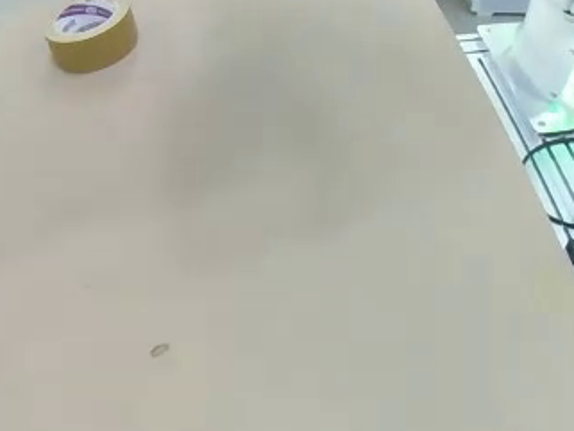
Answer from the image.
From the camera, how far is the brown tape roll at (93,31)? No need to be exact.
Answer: Its depth is about 0.71 m.
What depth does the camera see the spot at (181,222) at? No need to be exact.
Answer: Its depth is about 0.59 m.
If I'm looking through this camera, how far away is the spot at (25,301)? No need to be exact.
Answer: Depth: 0.55 m.
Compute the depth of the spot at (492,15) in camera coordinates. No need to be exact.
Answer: I'd say 2.26 m.
